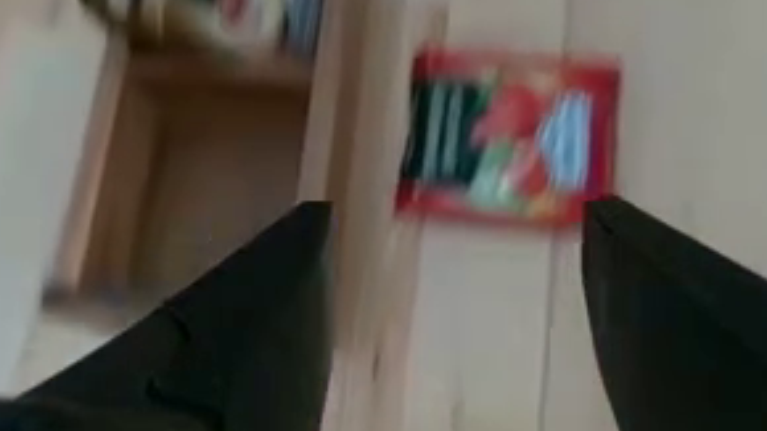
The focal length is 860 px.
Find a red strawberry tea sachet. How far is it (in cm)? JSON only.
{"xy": [514, 112], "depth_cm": 30.7}
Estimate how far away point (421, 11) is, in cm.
33.2
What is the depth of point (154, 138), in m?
0.310
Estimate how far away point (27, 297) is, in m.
0.300
